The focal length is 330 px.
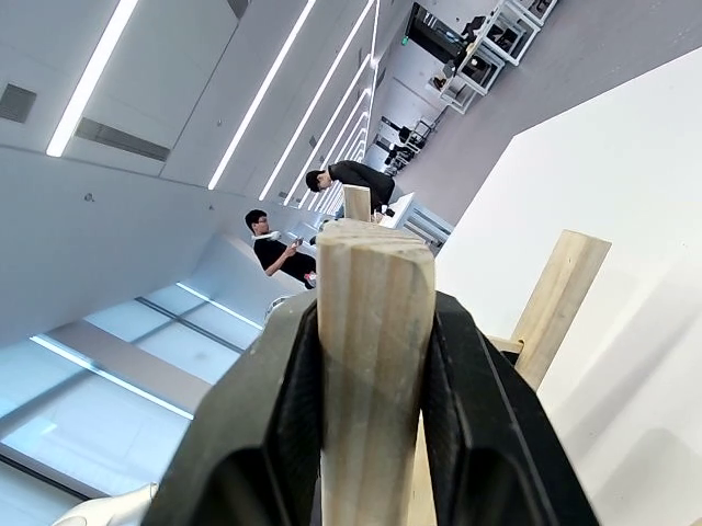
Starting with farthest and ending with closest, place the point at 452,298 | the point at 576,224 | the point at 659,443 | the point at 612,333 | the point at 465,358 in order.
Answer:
the point at 576,224 → the point at 612,333 → the point at 659,443 → the point at 452,298 → the point at 465,358

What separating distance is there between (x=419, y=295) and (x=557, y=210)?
422 mm

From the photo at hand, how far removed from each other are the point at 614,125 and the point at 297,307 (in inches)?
18.81

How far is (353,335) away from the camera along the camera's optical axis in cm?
7.2

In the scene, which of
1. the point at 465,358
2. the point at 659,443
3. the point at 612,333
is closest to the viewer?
the point at 465,358

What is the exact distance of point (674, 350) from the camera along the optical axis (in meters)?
0.21

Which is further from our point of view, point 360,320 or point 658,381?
point 658,381

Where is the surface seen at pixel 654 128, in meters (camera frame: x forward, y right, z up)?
(0.328, 0.286, 0.148)

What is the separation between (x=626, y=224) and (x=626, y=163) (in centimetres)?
8.3

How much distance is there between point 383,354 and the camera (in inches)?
2.83

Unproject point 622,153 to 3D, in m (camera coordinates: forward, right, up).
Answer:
(0.354, 0.272, 0.132)

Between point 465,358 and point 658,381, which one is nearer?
point 465,358

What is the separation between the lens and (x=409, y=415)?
77 mm

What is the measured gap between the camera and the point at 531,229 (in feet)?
1.48

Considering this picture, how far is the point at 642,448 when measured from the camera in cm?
19.9

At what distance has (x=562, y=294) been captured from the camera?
0.23 m

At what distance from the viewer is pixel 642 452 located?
0.20 meters

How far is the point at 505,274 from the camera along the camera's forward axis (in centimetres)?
45.5

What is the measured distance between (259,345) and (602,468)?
0.830 feet

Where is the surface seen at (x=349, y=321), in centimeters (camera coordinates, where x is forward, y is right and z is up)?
(7.1, -0.3, -0.9)

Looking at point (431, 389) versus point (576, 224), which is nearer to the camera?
point (431, 389)

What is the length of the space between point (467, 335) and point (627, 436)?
218 millimetres
